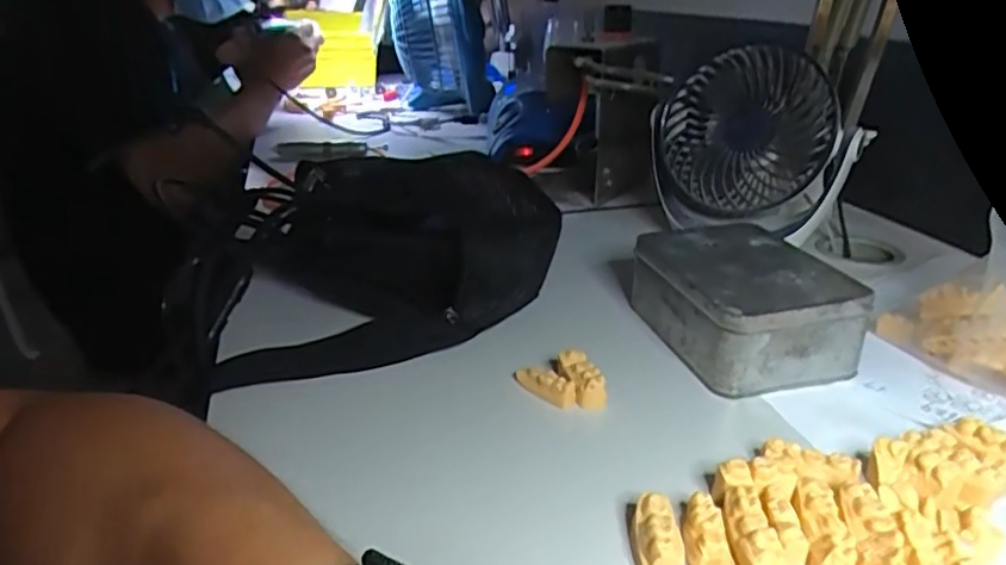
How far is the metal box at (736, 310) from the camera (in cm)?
41.4
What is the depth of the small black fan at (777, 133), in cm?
53.1
